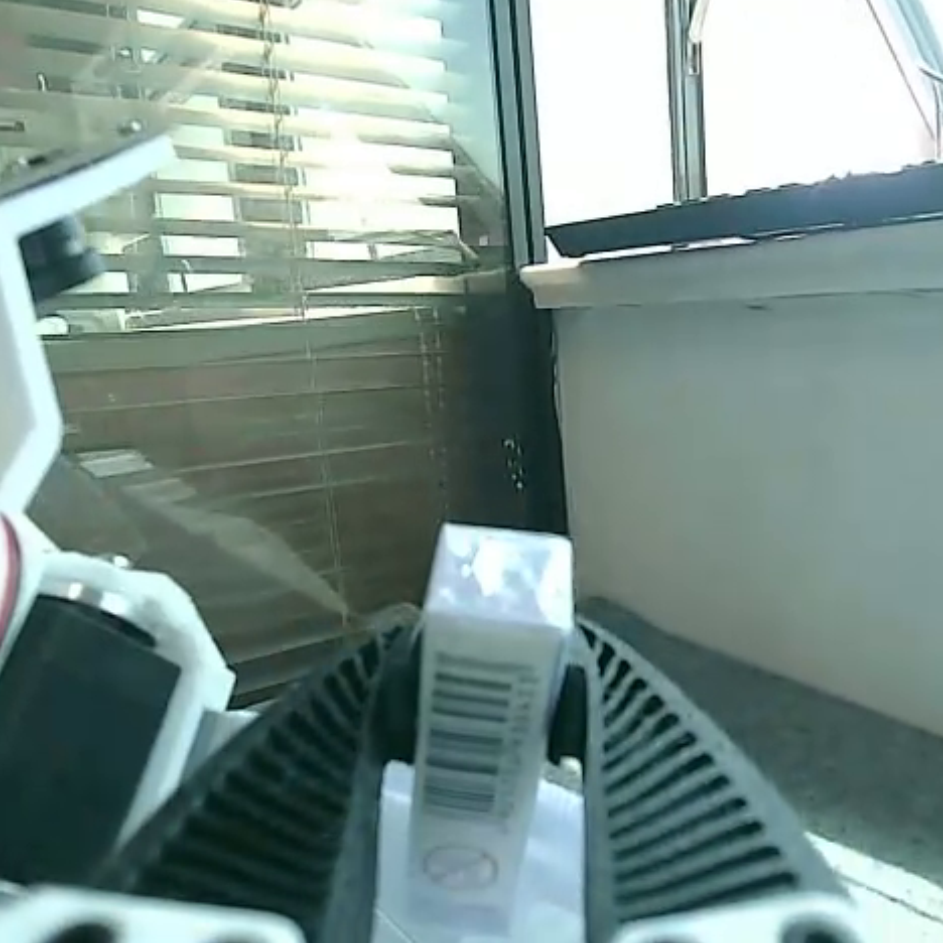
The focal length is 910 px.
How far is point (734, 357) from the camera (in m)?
0.578
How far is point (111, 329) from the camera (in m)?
0.588
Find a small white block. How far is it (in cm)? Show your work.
Location: (482, 772)
Edge pixels: (417, 724), (547, 738)
Size in pixels = sqrt((547 - 417)^2 + (738 - 724)^2) = 131 px
Real size ≈ 1.6 cm
Depth = focal length * real size / size in pixels = 910 * 1.6 / 131 = 11.1 cm
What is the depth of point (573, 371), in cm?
72.6
